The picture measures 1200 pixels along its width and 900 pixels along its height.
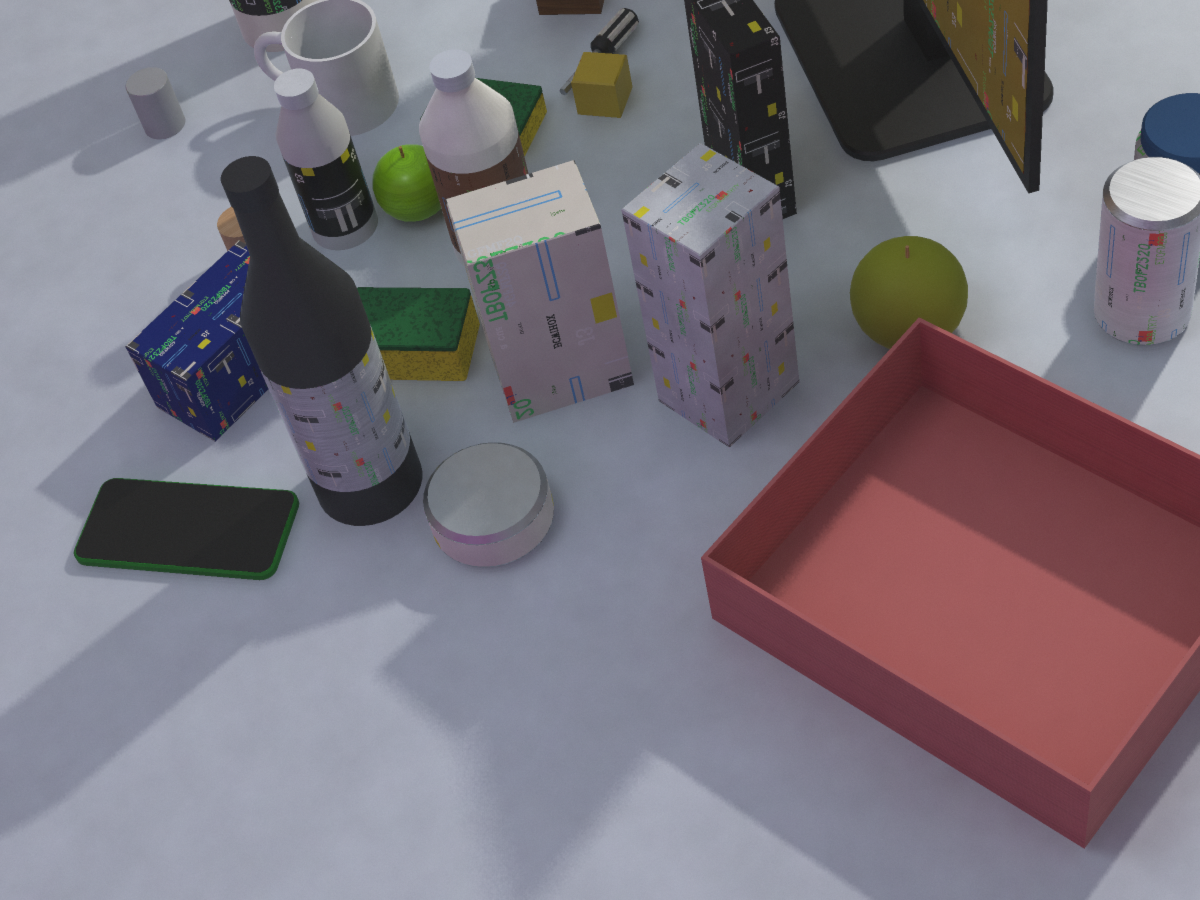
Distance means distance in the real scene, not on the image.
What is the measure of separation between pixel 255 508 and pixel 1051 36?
0.727 m

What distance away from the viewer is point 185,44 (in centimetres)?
169.1

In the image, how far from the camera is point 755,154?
4.576 feet

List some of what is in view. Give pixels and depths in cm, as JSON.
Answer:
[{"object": "cylinder", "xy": [155, 103], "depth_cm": 158.7}, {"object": "mug", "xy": [343, 75], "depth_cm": 153.6}]

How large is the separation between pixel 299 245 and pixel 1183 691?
0.587 m

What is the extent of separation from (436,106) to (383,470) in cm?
26.5

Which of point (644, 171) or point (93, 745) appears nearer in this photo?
point (93, 745)

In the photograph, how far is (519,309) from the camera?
1.288 metres

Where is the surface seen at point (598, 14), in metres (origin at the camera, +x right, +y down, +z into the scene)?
(-0.001, -0.368, 1.633)

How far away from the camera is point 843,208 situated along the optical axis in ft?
4.769

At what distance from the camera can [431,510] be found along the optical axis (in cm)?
129.2

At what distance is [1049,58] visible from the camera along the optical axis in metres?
1.520

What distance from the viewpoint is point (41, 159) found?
162.5 cm

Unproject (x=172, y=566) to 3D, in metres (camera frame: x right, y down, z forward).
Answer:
(-0.294, 0.080, 1.330)

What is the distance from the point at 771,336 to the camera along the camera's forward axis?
1.295 metres

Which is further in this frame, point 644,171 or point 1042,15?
point 644,171

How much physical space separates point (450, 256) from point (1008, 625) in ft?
1.733
